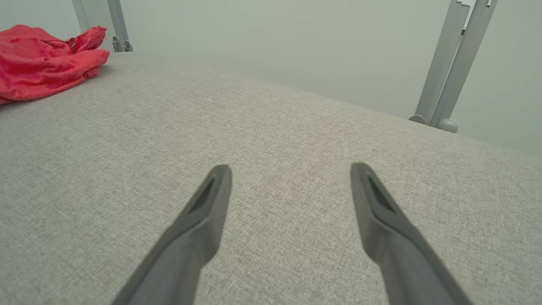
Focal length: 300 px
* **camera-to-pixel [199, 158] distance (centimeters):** 27
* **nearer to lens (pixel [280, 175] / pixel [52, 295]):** pixel [52, 295]
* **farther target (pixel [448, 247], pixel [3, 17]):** pixel [3, 17]
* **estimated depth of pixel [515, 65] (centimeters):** 49
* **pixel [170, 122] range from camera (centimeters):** 32
